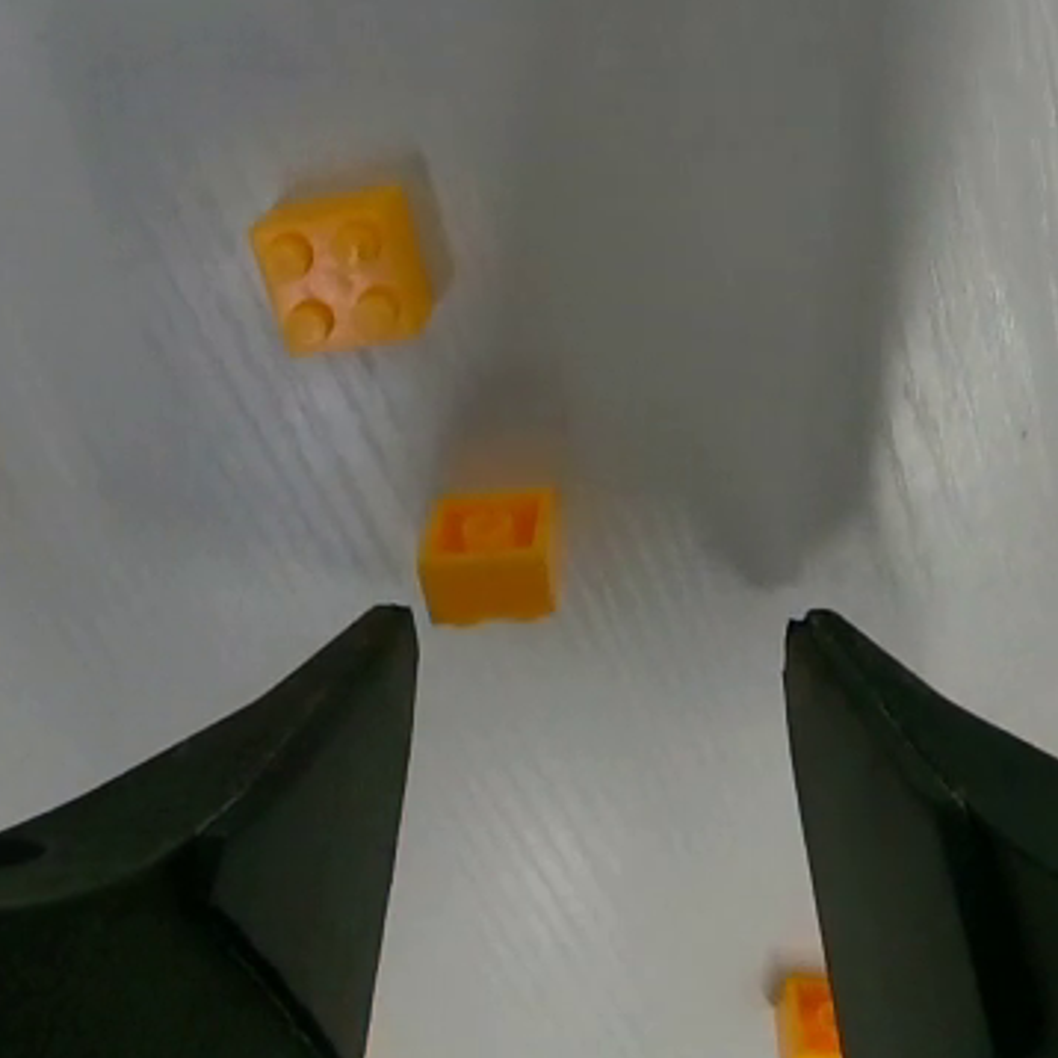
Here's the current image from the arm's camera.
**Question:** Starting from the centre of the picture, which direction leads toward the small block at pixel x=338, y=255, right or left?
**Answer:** left

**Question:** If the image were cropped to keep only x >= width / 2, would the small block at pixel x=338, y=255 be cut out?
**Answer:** yes

